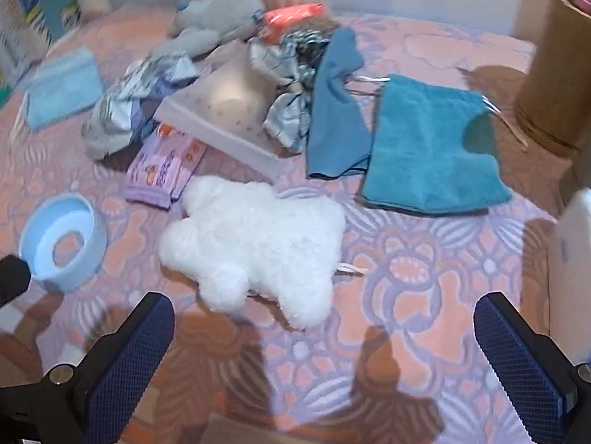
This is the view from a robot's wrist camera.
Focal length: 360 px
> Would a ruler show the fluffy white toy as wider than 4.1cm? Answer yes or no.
Yes.
